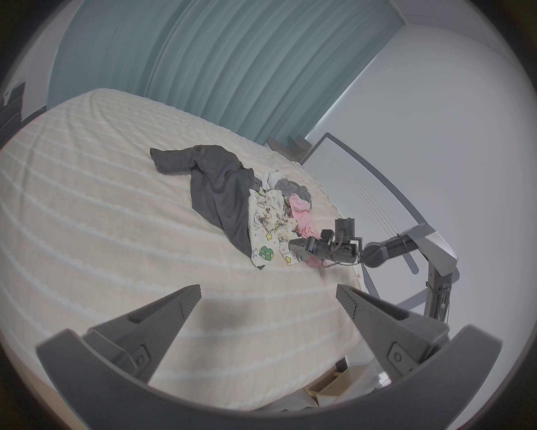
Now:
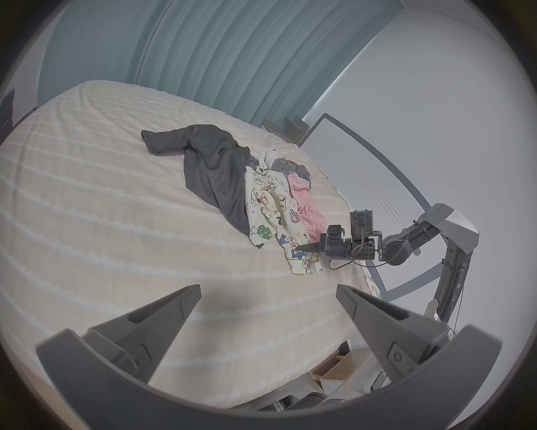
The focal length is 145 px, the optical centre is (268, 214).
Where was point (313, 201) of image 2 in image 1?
[313, 223]
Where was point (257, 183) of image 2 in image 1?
[259, 206]
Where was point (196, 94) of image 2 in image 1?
[203, 110]
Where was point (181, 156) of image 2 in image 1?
[188, 176]
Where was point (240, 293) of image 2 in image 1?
[241, 312]
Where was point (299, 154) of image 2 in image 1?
[301, 174]
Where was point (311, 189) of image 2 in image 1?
[312, 210]
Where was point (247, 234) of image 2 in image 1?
[249, 256]
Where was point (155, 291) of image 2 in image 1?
hidden
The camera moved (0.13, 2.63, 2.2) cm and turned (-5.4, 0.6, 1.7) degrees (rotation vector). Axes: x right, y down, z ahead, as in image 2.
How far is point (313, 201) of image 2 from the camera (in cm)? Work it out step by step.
Same point in image 1: (313, 223)
Lens distortion: small
Without the rotation = (313, 223) rotated by (5.4, -0.6, -1.7) degrees = (311, 208)
Shift in y = 208 - 201 = 7 px, too small to triangulate
Depth by eye ≈ 62.4 cm
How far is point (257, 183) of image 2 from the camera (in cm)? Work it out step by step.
Same point in image 1: (259, 206)
Lens distortion: small
Without the rotation = (259, 206) rotated by (5.4, -0.6, -1.7) degrees = (257, 192)
Shift in y = 192 - 183 = 9 px, too small to triangulate
Depth by eye ≈ 42.5 cm
